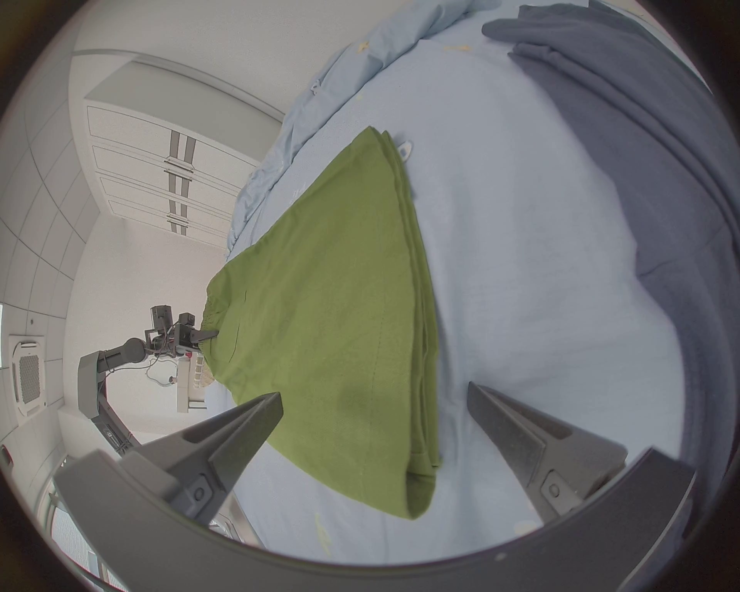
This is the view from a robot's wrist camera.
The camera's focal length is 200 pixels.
**How far into the scene is pixel (359, 116), counting from the camera?**
~0.244 m

**From the camera's viewpoint, is pixel (248, 163) closer in than pixel (274, 372)?**
nope

**Can you estimate how far pixel (534, 338) is from pixel (248, 163)?**
~1.547 m

**Can you estimate how far pixel (468, 157) is from pixel (274, 372)?**
~0.241 m

**Depth to pixel (468, 157), please.**
~0.105 m

**Estimate the distance from the camera to pixel (534, 338).**
~0.066 m

